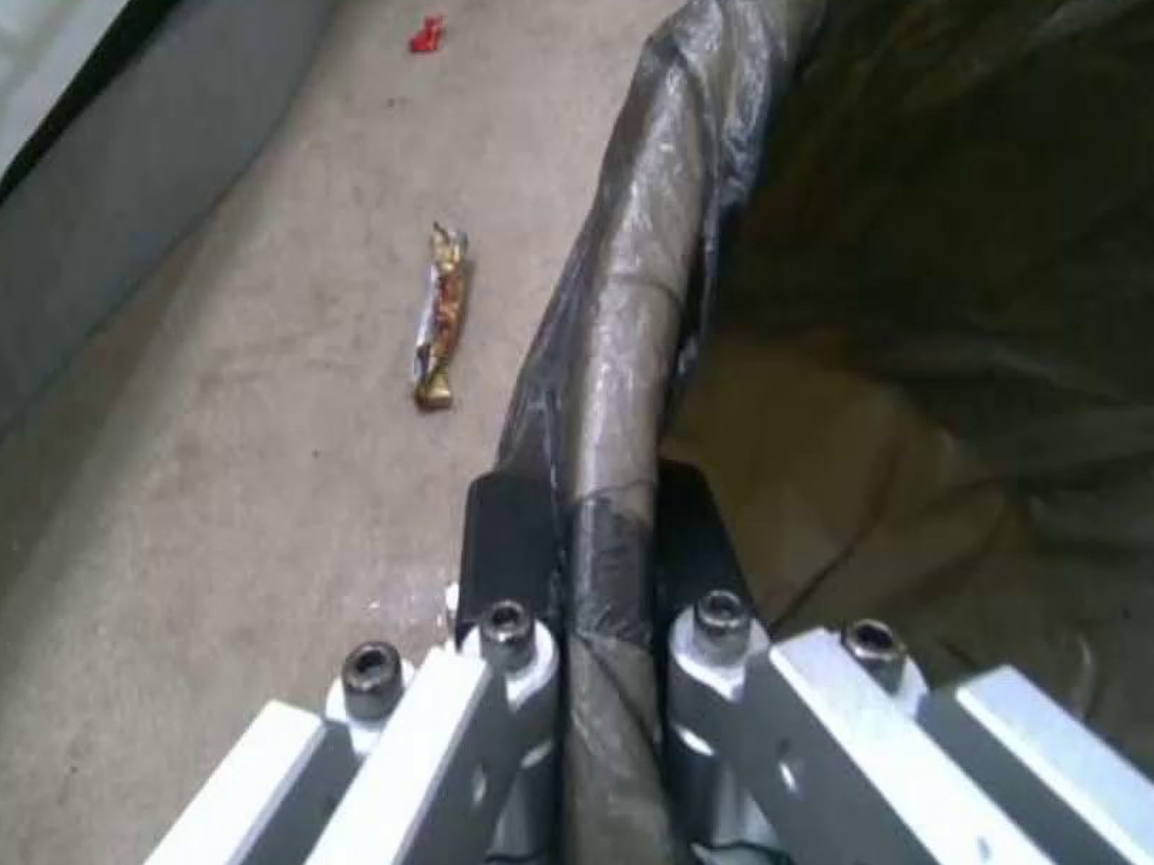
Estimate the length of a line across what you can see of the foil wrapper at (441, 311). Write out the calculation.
Actual size ≈ 17.7 cm
Edges: (429, 411), (452, 231)
Size in pixels = √((452 - 429)² + (411 - 231)²) = 181 px
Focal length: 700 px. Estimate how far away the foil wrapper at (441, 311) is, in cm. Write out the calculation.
Depth = focal length · actual size / size in pixels = 700 · 17.7 / 181 = 68.5 cm
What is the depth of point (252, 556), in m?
0.597
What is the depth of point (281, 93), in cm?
102.1
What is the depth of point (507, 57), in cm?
107.6
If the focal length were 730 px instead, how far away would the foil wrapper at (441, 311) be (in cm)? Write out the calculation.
Depth = focal length · actual size / size in pixels = 730 · 17.7 / 181 = 71.4 cm
